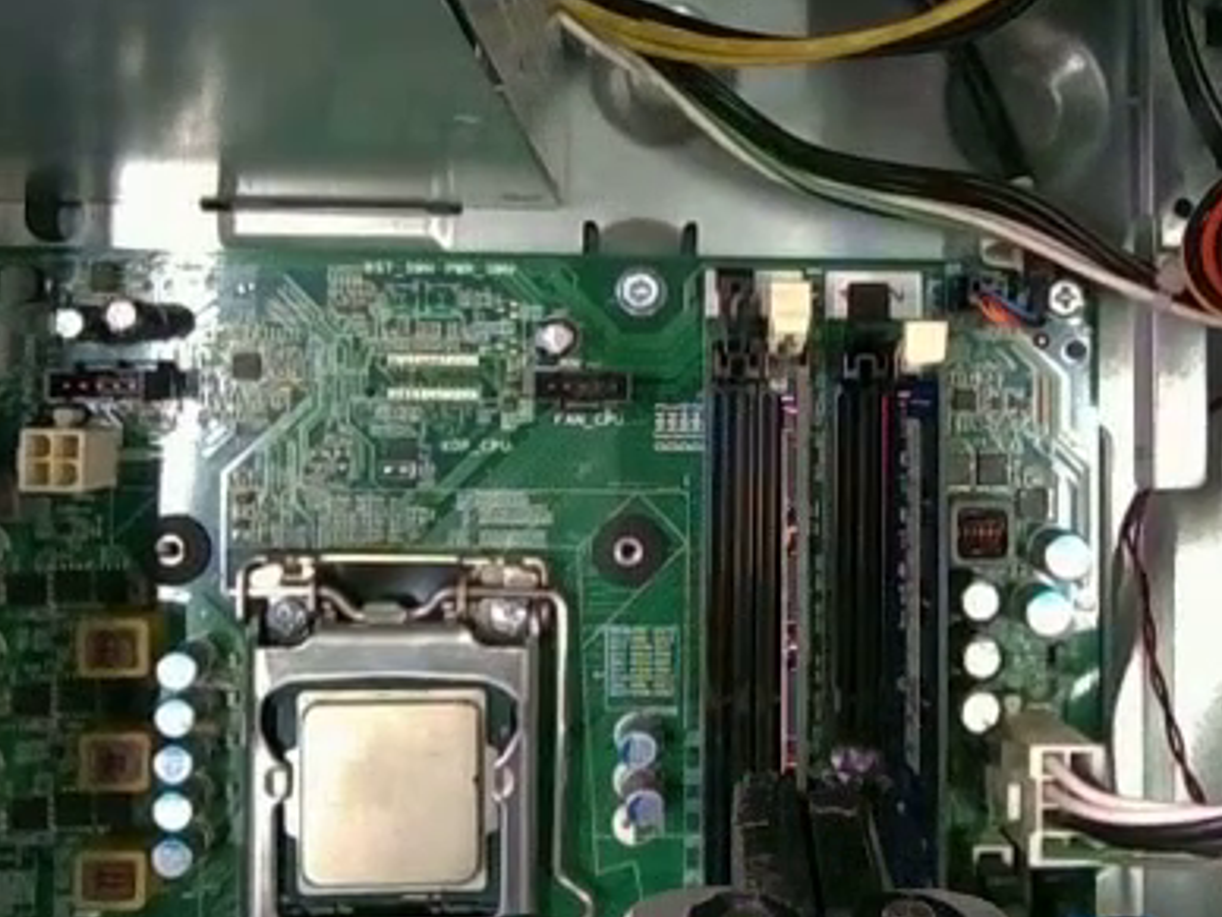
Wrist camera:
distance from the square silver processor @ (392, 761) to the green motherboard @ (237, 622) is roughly 1.3 inches
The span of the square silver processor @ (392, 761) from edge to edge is 1.2 inches.
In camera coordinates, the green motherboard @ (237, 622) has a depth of 8.0 inches.
